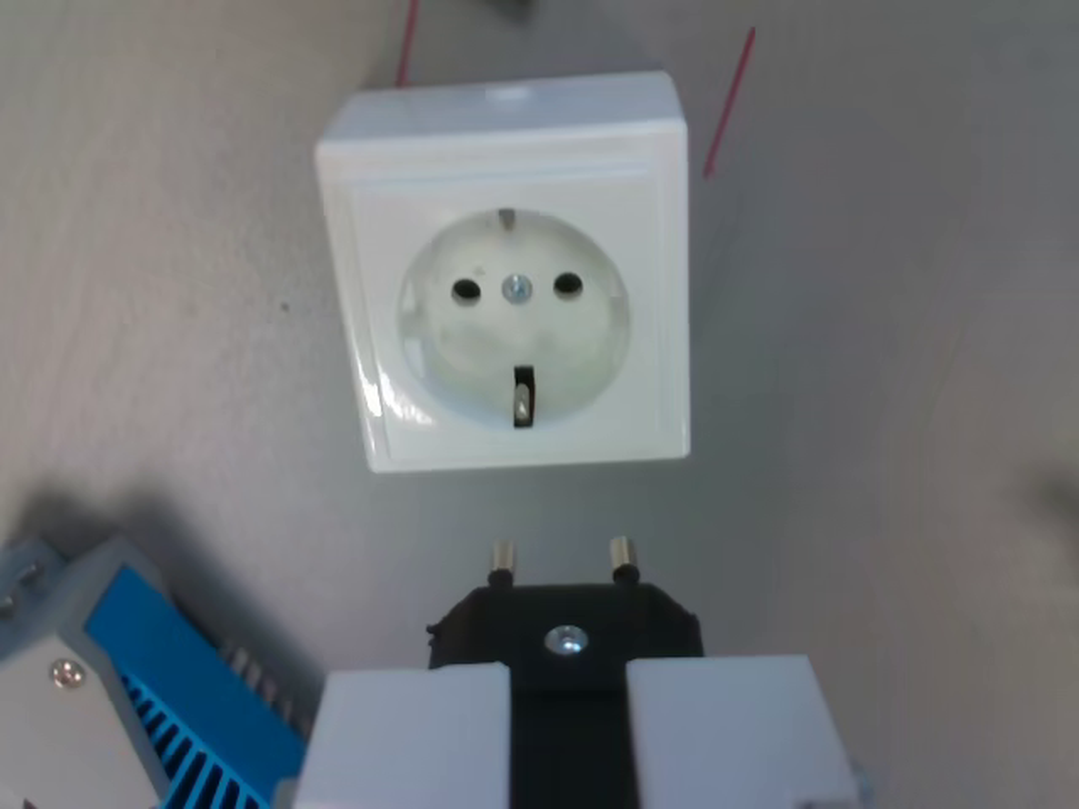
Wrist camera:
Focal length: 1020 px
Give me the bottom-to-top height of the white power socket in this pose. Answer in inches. 2.0 inches
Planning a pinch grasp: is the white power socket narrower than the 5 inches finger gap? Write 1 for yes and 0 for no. 1
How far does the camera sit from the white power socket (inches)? 7.3 inches
